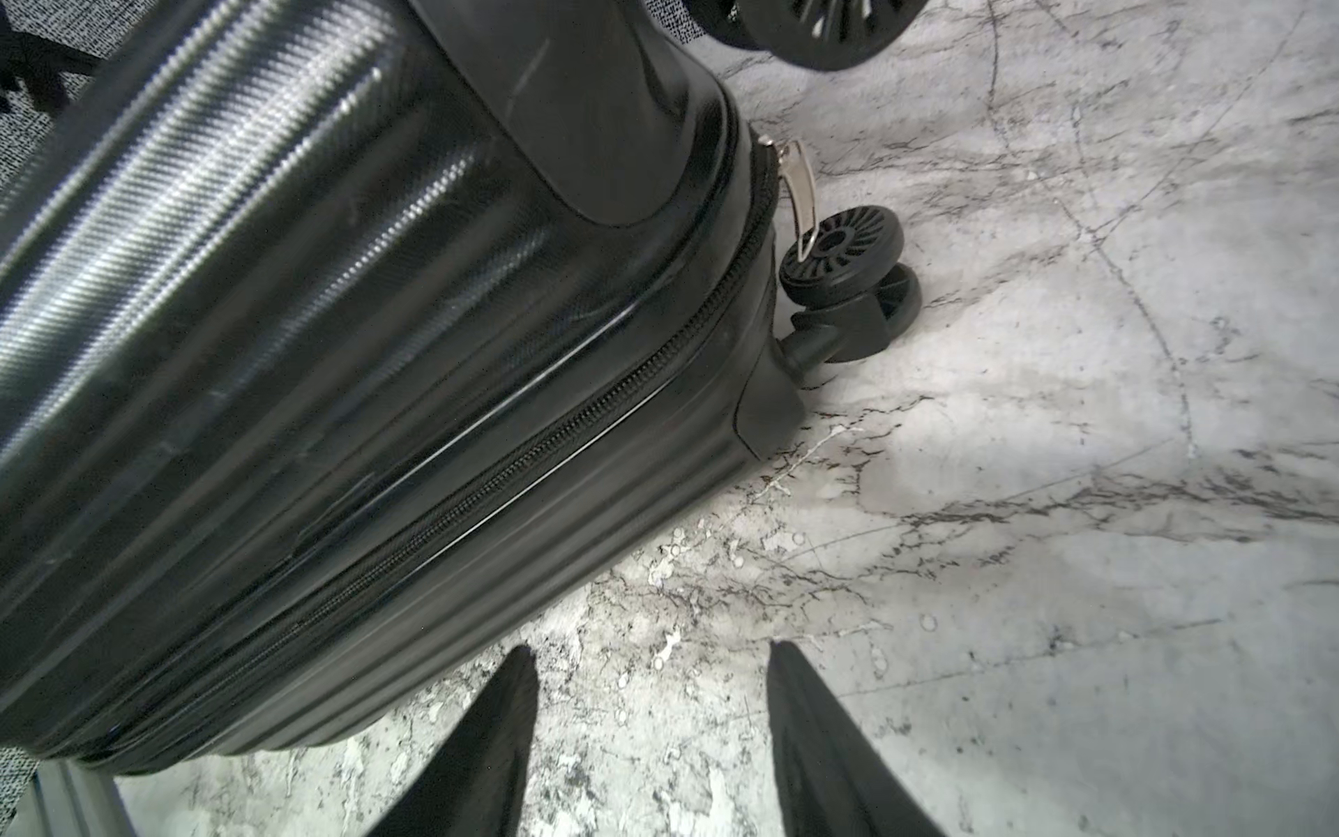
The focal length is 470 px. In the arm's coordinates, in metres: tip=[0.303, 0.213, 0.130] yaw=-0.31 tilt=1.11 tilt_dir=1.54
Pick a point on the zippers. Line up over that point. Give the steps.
Zippers: at (513, 468)
Spot straight below the gripper: (802, 703)
Error right in the picture ≈ -0.046 m
Error up in the picture ≈ 0.051 m
Picture right, in the arm's axes = (cos(yaw), sin(yaw)) = (cos(-0.31), sin(-0.31)) = (0.952, -0.305)
Picture up, in the arm's axes = (-sin(yaw), cos(yaw)) = (0.305, 0.952)
Move = error right × picture right + error up × picture up = -0.046 × (0.952, -0.305) + 0.051 × (0.305, 0.952) = (-0.028, 0.063) m
Target = tip + move = (0.303, 0.213) + (-0.028, 0.063) = (0.275, 0.276) m
Length of the move = √((-0.028)² + 0.063²) = 0.069 m
Lined up to begin with (within 0.02 m)? 0.069 ≥ 0.02, so no
